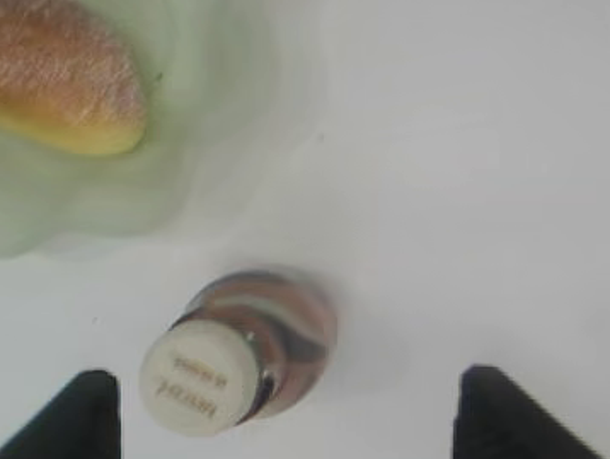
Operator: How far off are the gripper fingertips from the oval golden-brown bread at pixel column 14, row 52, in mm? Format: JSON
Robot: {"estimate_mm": 271}
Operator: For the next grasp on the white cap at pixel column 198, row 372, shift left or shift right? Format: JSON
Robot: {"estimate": "left"}
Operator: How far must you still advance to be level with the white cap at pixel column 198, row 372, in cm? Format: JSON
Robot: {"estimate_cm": 9.7}
